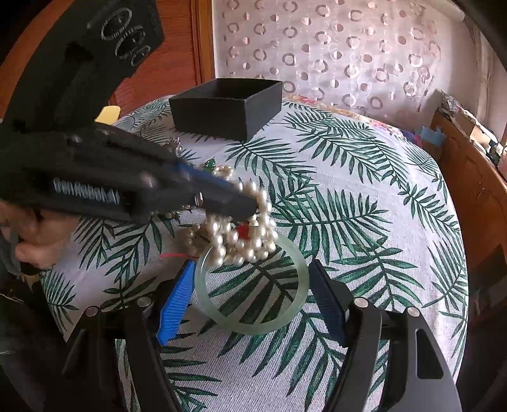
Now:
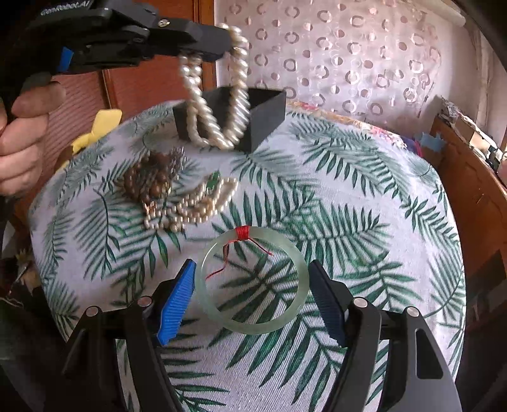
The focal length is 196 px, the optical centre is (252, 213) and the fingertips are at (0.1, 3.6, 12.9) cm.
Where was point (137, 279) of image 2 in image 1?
[131, 266]
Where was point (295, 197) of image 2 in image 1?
[290, 183]
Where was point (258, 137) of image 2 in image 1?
[253, 125]
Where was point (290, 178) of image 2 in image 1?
[285, 165]
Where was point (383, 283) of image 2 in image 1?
[382, 269]
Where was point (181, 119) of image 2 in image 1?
[177, 110]
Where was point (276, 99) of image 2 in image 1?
[272, 88]
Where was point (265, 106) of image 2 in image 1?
[261, 96]
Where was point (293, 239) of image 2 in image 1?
[288, 224]
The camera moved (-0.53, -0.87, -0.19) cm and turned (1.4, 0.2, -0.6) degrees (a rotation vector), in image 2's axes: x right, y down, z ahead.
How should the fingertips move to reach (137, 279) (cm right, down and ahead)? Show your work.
Same point in image 1: (131, 266)
Lens distortion: too large to triangulate
Depth ≈ 12.8 cm
Right of the camera ≈ -9.0 cm
Down from the camera ≈ 5.2 cm
From the fingertips = (right, down, depth) - fingertips = (-9.0, 5.2, 12.8) - (0.1, 3.6, 12.9) = (-9.1, 1.6, -0.1) cm
If I closed now, would that point be between the fingertips? no
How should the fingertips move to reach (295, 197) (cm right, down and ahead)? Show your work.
Same point in image 1: (290, 183)
Lens distortion: small
Corrected for the turn = (290, 183) rotated by (-1.4, -0.2, 0.6) degrees = (289, 188)
Disparity in y = 188 - 197 = -9 px, too small to triangulate
Depth ≈ 18.4 cm
Right of the camera = (x - centre x) · depth / focal length = (295 - 252) · 18.4 / 196 = 4.0 cm
Down from the camera = (y - centre y) · depth / focal length = (197 - 213) · 18.4 / 196 = -1.5 cm
From the fingertips = (right, down, depth) - fingertips = (4.0, -1.5, 18.4) - (0.1, 3.6, 12.9) = (3.9, -5.1, 5.5) cm
If I closed now, would that point be between the fingertips? no
